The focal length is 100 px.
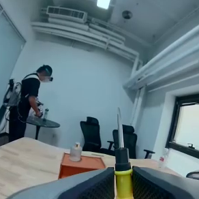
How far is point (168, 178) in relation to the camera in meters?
0.055

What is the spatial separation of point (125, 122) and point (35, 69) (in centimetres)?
256.6

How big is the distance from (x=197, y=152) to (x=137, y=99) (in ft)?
5.116

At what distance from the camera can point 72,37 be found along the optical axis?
2352mm

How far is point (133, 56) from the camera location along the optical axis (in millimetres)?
2418

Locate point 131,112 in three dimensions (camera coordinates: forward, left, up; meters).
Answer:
(2.548, -0.810, -0.315)

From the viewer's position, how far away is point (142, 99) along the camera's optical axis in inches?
88.89

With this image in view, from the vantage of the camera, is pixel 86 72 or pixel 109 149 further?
pixel 86 72

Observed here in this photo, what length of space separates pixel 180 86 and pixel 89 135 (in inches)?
72.64

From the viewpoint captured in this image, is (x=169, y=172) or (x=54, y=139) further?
(x=54, y=139)

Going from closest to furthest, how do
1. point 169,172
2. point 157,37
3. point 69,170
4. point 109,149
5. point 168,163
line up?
point 69,170
point 169,172
point 168,163
point 109,149
point 157,37

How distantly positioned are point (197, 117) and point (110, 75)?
211.8 cm

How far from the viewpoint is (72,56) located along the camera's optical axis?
101.96 inches

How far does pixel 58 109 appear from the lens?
2361 millimetres

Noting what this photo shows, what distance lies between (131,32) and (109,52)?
76.8 cm

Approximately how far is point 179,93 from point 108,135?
179.3 centimetres

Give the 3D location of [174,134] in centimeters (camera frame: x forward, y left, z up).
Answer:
(138.9, -127.1, -57.1)

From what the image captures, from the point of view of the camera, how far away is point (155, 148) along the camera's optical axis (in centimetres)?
141.3

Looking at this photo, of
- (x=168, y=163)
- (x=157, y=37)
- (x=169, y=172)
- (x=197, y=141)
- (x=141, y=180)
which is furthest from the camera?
(x=157, y=37)

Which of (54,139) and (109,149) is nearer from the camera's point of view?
(109,149)

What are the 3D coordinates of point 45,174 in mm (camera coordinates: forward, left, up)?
(408, 283, -351)

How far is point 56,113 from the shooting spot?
2.340 m

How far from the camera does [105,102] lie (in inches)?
98.93
